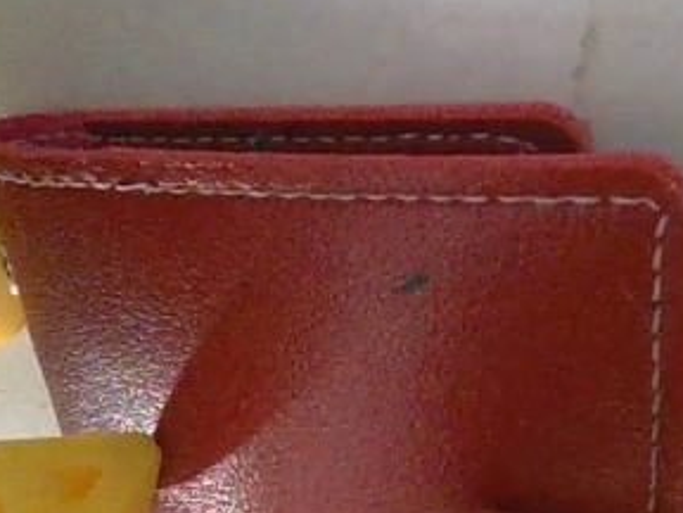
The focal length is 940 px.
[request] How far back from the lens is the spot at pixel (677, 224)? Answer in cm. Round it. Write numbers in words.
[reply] Seven centimetres
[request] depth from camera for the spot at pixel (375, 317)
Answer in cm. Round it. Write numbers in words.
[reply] Nine centimetres
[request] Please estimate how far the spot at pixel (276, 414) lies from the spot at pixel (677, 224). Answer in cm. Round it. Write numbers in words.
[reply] Five centimetres
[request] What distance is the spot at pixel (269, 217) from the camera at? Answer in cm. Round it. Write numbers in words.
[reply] Nine centimetres
